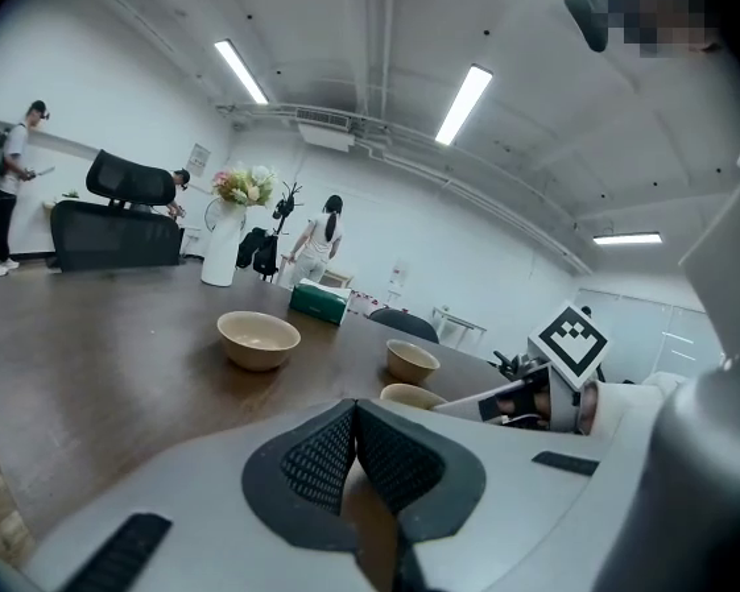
Question: Tell me whether the spot at pixel column 211, row 371 is closer to the camera than the spot at pixel column 399, row 131.
Answer: yes

Question: How far back from the lens is the spot at pixel column 483, row 206 (feet)? Round it. Tell me briefly.
Answer: Estimated at 10 ft.

Question: Which is farther away in this picture, the spot at pixel column 293, row 335 or the spot at pixel column 422, row 158? Answer in a sentence.
Answer: It's the spot at pixel column 422, row 158.

Question: Is the spot at pixel column 530, row 288 out past 6.4 ft from the camera?
Answer: yes

